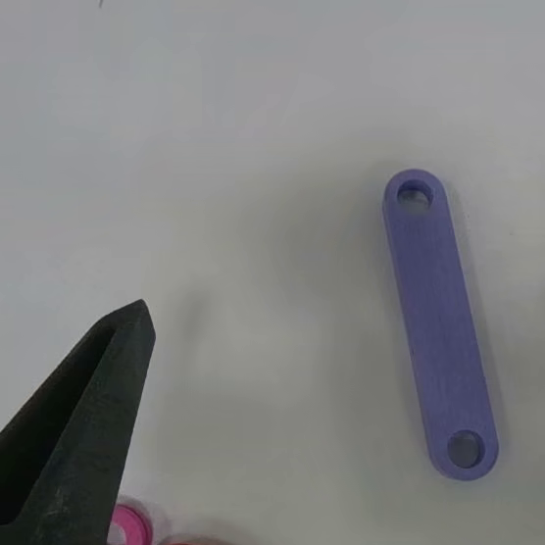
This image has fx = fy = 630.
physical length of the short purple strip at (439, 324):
88 millimeters
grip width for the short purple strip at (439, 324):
19 millimeters
